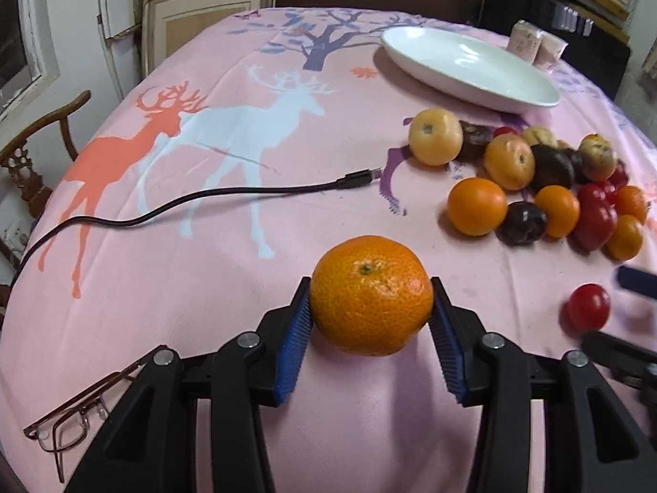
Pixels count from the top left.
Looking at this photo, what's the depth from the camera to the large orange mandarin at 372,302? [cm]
approximately 9.0 cm
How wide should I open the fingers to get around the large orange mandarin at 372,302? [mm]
approximately 44 mm
